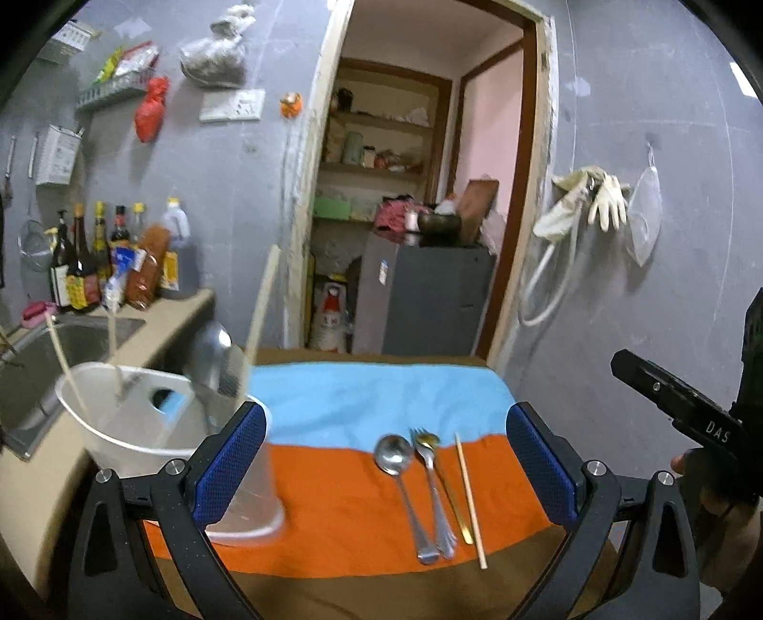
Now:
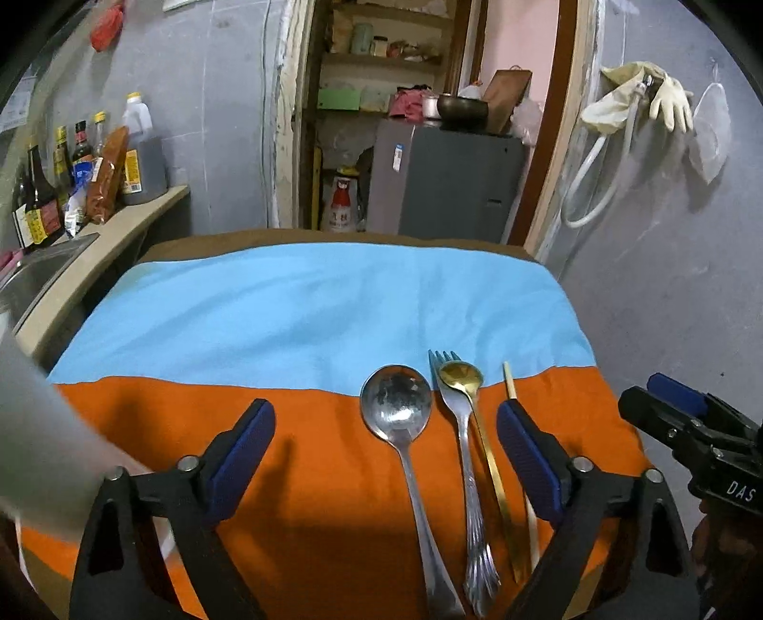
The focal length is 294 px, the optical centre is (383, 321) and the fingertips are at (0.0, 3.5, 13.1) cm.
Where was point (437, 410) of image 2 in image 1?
[415, 458]
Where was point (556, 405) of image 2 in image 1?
[491, 456]
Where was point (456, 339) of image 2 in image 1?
[426, 420]
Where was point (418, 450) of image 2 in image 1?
[406, 478]
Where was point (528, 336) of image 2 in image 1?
[473, 417]
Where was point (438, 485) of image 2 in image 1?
[418, 495]
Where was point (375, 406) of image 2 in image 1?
[382, 456]
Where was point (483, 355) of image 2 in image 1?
[443, 429]
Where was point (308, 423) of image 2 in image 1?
[345, 464]
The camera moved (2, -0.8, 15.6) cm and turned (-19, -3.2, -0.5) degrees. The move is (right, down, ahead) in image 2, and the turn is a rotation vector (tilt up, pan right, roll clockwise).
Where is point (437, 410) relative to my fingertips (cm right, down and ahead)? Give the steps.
In image 1: (415, 458)
Lens distortion: too large to triangulate
Depth: about 17.6 cm
Right of the camera: about 3.4 cm
Down from the camera: about 5.6 cm
Offset = (right, down, depth) - fingertips = (3.4, 5.6, 17.6) - (0.0, 3.5, 13.1) = (3.4, 2.1, 4.5) cm
Between the fingers? no
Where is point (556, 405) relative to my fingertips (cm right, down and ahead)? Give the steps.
In image 1: (491, 456)
Lens distortion: too large to triangulate
Depth: about 18.8 cm
Right of the camera: about 13.2 cm
Down from the camera: about 6.4 cm
Offset = (right, down, depth) - fingertips = (13.2, 6.4, 18.8) - (0.0, 3.5, 13.1) = (13.2, 2.9, 5.7) cm
Between the fingers? no
